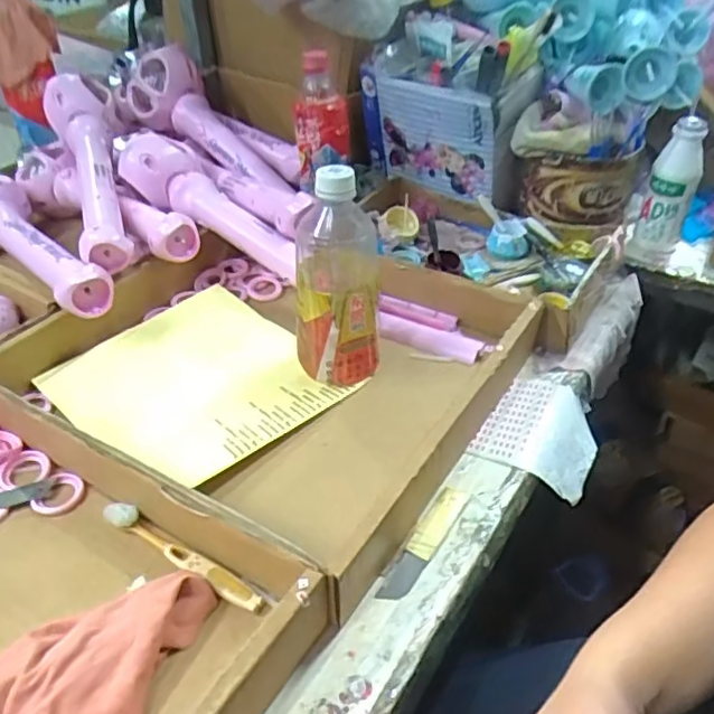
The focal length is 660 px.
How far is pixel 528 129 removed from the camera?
733 millimetres

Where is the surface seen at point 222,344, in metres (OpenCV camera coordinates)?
(-0.129, -0.012, 0.629)

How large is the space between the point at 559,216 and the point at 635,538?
0.527 metres

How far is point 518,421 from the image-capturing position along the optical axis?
0.556m

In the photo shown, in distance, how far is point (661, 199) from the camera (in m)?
0.736

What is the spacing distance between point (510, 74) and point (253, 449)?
48.9 centimetres

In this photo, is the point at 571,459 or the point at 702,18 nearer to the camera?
the point at 571,459

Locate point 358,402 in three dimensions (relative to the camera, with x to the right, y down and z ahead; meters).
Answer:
(0.001, 0.039, 0.572)

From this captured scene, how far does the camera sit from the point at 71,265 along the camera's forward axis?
1.972 ft

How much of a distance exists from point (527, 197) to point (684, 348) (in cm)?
39.3

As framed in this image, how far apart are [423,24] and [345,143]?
0.215 meters

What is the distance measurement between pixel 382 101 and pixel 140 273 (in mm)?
367

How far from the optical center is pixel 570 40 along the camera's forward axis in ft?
2.510

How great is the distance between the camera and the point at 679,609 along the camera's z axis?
34.4 centimetres

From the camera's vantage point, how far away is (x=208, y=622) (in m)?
0.409

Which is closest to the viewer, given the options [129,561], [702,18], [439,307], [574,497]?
[129,561]

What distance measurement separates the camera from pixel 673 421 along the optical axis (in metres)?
0.926

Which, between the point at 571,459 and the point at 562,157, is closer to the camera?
the point at 571,459

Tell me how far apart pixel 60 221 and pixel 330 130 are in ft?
1.163

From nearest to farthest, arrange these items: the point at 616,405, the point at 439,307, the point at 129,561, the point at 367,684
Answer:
the point at 367,684, the point at 129,561, the point at 439,307, the point at 616,405

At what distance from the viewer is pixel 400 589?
0.436 meters

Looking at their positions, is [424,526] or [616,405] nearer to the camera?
[424,526]

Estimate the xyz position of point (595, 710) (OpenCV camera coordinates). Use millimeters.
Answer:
(103, 152, 284)
